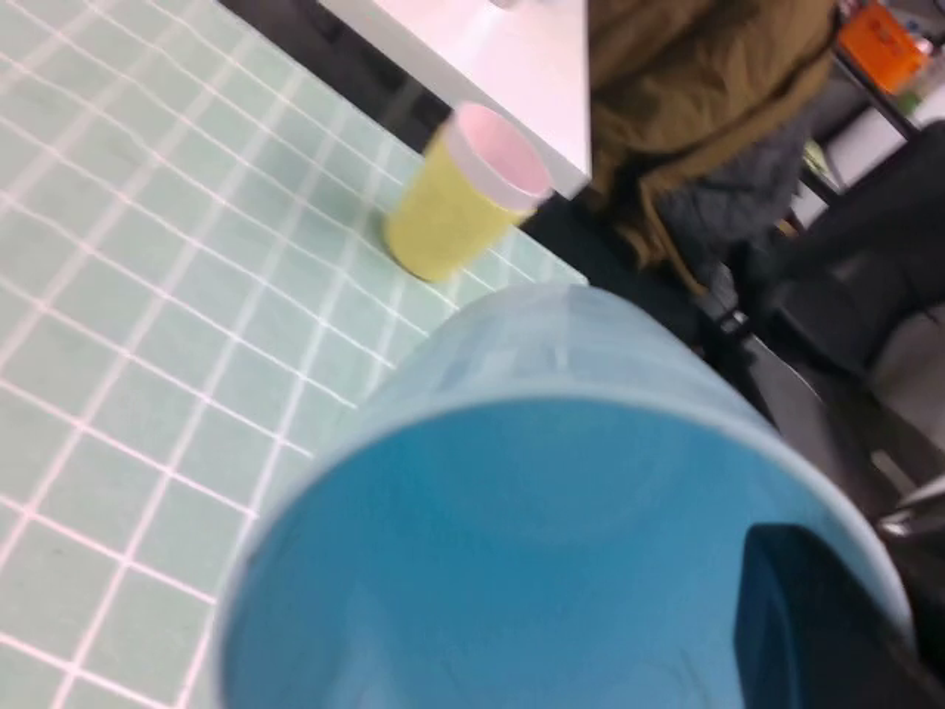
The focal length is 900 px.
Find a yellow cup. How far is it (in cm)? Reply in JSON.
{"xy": [483, 180], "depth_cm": 53.6}
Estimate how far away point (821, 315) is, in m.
2.48
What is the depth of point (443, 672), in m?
0.16
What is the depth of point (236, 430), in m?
0.42
